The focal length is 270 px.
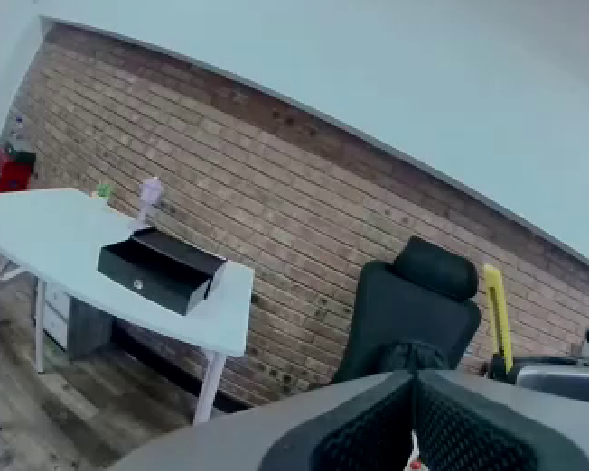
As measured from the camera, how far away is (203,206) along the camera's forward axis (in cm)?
126.5

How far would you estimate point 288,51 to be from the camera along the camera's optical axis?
41.24 inches

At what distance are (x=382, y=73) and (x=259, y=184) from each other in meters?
0.680

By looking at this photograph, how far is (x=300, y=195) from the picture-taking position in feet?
3.816

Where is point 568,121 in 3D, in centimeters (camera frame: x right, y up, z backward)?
(116.2, 55.5, -75.1)

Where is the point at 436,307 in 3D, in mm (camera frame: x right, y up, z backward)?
(485, -265, -855)

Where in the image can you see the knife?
(494, 311)

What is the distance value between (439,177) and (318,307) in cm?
73.6

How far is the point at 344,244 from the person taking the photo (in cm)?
112.0

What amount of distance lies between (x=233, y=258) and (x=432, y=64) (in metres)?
1.169

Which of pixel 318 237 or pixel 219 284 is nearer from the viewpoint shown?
pixel 219 284

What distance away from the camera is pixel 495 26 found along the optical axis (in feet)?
2.746

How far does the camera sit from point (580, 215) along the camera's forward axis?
29.01 inches

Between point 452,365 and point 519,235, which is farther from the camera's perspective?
point 519,235

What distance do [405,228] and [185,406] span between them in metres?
1.330

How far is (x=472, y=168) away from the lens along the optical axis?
34.50 inches

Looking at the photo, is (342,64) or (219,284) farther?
(342,64)

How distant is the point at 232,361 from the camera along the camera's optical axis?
4.115ft
